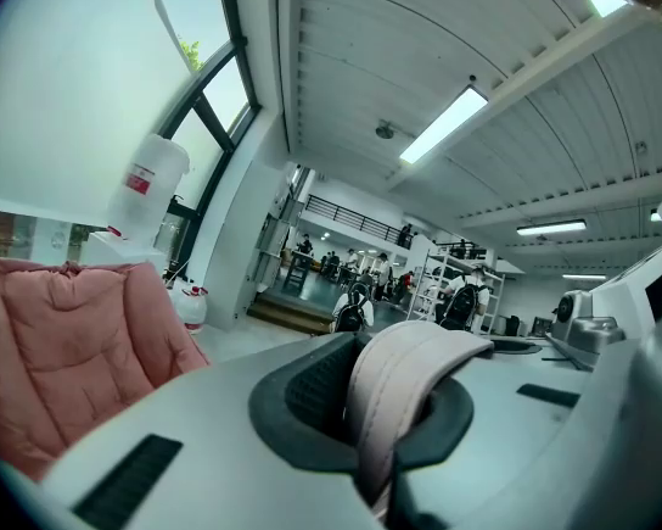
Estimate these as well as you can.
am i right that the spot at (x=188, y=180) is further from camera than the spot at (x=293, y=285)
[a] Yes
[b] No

b

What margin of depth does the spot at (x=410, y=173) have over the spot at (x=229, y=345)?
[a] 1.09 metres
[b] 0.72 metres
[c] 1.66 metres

b

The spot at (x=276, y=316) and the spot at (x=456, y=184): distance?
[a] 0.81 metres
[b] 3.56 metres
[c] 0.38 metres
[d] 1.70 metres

b

